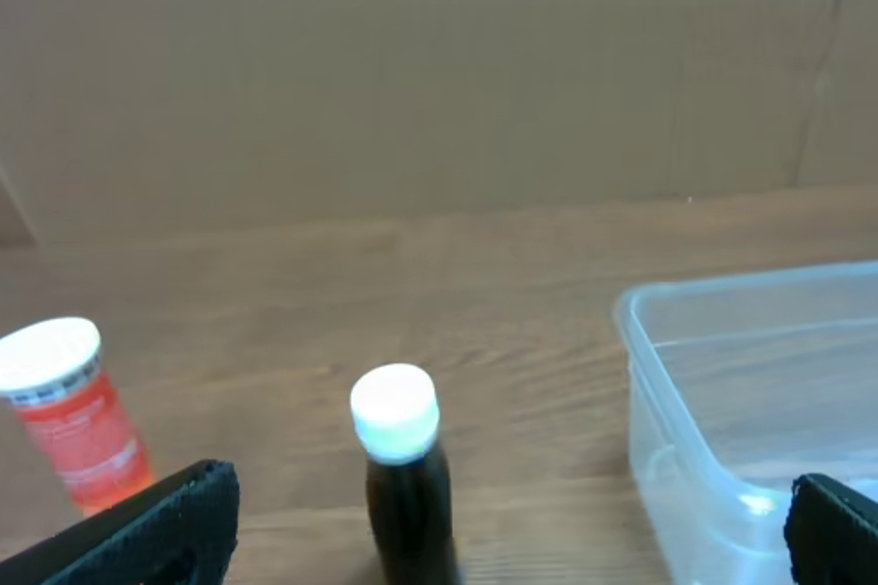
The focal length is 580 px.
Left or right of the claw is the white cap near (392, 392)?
Confirmed: left.
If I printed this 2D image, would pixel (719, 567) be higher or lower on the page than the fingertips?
Pixel (719, 567) is lower in the 2D image.
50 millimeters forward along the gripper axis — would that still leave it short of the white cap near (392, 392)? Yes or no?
yes
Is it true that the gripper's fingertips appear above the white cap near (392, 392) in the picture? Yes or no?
No.
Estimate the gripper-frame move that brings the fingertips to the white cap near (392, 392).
It's 39 millimeters to the left, 45 millimeters down and 89 millimeters forward in the gripper's frame.
